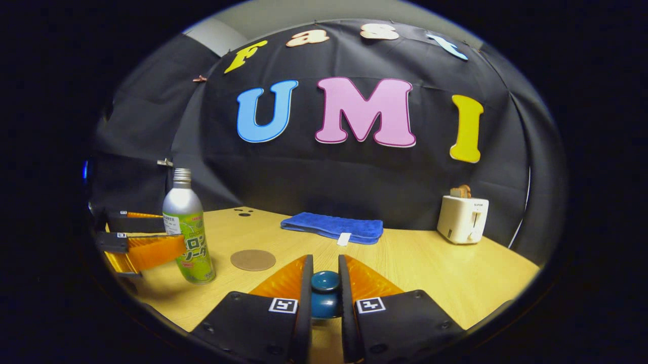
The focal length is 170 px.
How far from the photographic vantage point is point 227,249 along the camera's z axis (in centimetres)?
31.1

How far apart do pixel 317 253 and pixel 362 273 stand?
30.2cm

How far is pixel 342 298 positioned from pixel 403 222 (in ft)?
2.05

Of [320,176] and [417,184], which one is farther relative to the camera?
[320,176]

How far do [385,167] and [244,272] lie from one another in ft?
1.86

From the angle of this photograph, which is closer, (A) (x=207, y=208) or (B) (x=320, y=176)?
(B) (x=320, y=176)

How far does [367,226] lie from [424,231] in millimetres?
262

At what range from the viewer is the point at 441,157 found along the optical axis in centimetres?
48.9

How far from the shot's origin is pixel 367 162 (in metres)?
0.58

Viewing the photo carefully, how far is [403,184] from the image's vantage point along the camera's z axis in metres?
0.56

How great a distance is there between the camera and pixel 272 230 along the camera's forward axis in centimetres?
51.5

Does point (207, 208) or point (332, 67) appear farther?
point (207, 208)

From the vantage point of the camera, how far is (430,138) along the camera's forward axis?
0.48 meters

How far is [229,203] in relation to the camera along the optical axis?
2.698 feet

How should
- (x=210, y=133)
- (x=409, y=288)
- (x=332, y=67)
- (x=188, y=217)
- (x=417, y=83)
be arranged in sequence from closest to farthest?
1. (x=188, y=217)
2. (x=409, y=288)
3. (x=417, y=83)
4. (x=332, y=67)
5. (x=210, y=133)

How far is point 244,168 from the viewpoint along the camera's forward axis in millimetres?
739

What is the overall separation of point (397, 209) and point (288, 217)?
47.2 cm

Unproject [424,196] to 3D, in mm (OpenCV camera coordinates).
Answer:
(392, 47, 547)

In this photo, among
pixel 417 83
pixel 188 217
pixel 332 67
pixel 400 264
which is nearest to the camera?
pixel 188 217

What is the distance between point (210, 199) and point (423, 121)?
3.782ft

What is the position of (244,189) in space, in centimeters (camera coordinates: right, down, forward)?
(-41.8, 1.8, 77.3)

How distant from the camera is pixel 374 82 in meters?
0.49

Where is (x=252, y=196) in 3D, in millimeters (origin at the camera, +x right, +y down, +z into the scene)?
(-372, 62, 772)
